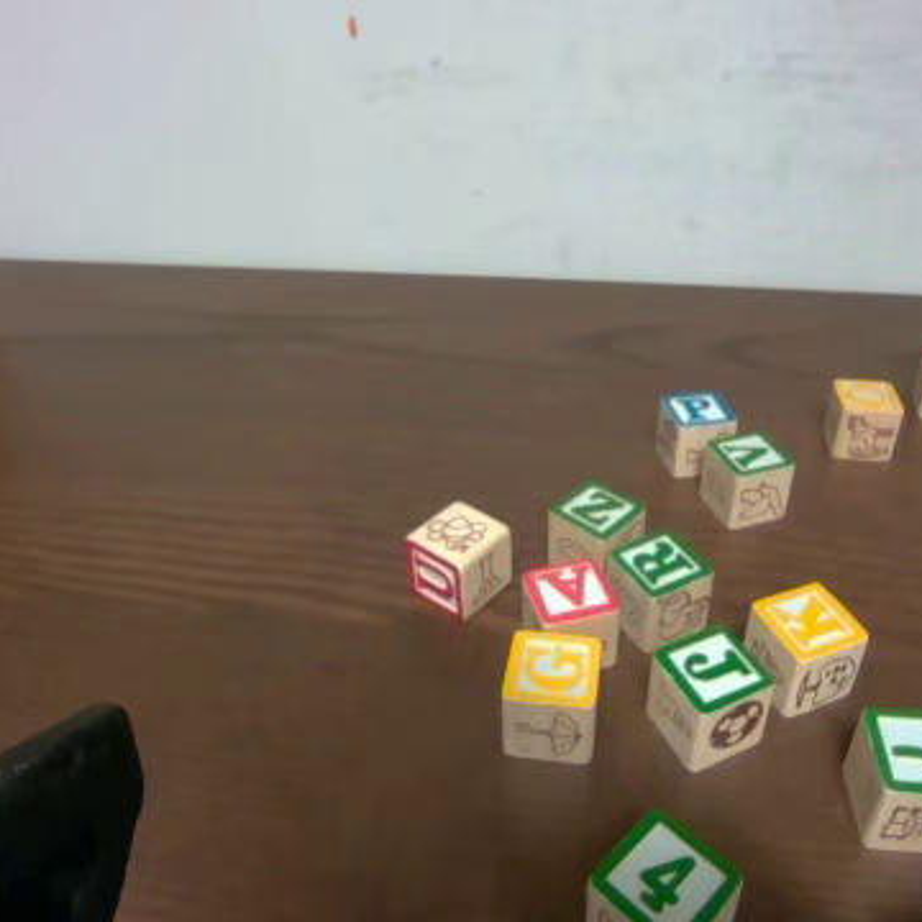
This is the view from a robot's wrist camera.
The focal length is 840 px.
Could you estimate how far the small cube @ [549, 687] is from the fingertips of the gripper (cm)?
17.4 cm
Tell the distance of the fingers tips to the wooden block @ [710, 677]. In cm, please.
18.6 cm
